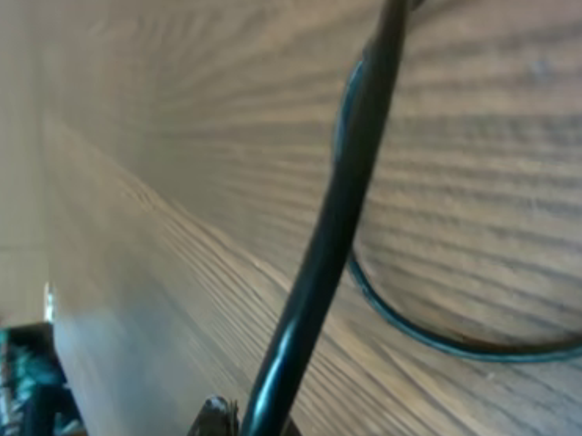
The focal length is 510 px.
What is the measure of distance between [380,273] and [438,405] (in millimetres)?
49

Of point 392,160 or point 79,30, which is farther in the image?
point 79,30

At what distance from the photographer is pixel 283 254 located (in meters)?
0.24

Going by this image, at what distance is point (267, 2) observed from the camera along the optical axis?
9.38 inches

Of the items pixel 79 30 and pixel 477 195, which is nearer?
pixel 477 195

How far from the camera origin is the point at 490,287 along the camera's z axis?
0.15 m

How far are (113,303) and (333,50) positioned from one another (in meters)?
0.40

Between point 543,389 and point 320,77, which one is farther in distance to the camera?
point 320,77

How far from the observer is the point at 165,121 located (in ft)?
1.16

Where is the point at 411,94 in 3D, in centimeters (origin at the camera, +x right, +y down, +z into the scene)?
(4.0, -4.1, 17.3)

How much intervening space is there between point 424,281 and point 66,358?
0.77 meters

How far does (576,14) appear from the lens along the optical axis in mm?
129

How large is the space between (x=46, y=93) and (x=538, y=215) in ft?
2.45

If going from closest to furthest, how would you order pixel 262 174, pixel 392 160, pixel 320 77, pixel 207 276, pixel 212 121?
pixel 392 160, pixel 320 77, pixel 262 174, pixel 212 121, pixel 207 276

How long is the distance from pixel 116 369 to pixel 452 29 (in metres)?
0.48

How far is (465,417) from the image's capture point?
0.16 meters

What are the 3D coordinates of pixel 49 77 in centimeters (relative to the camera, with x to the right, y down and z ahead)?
(-33.6, -19.6, 69.4)

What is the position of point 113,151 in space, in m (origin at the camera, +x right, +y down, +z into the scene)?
(-0.165, -0.062, 0.466)

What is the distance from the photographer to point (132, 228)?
434 millimetres

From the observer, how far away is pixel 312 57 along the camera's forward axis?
8.42 inches

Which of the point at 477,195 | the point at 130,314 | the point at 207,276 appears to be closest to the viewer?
the point at 477,195

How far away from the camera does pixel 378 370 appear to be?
19.4 cm

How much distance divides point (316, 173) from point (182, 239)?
155 millimetres
